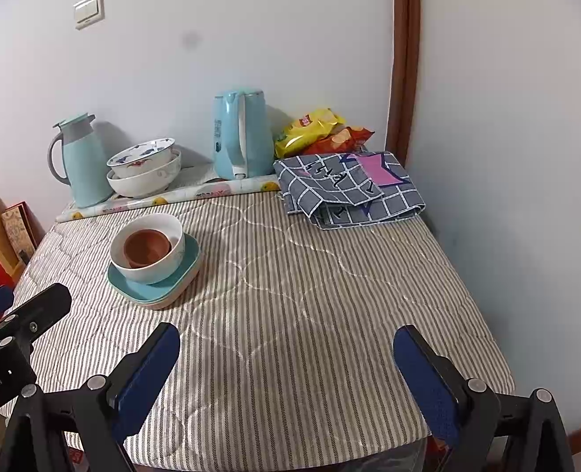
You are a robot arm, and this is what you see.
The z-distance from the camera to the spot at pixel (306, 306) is 36.5cm.
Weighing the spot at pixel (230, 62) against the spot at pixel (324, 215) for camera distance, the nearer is the spot at pixel (324, 215).
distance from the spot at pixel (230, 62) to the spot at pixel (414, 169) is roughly 57.5cm
